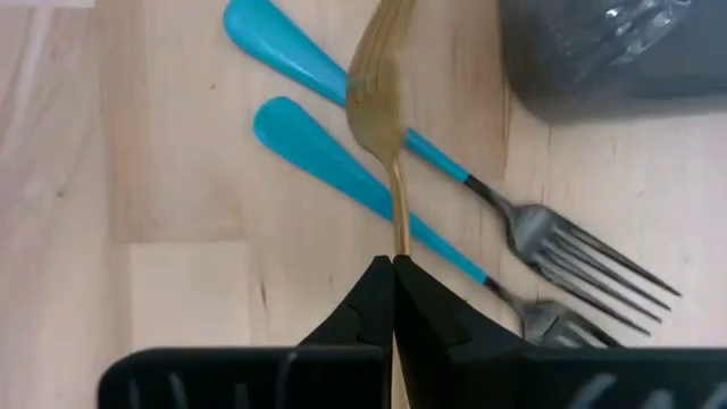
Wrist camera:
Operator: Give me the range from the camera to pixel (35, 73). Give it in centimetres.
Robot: 12.2 centimetres from the camera.
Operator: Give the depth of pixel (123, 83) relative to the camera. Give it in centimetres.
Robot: Roughly 12.4 centimetres from the viewpoint.
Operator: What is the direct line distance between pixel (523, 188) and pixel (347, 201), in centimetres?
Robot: It comes to 6.4 centimetres.
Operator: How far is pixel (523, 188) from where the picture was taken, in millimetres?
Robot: Looks like 134 millimetres.
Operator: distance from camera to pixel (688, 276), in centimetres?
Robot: Close to 14.1 centimetres.
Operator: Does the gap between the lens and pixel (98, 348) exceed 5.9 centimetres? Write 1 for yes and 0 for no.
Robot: 1
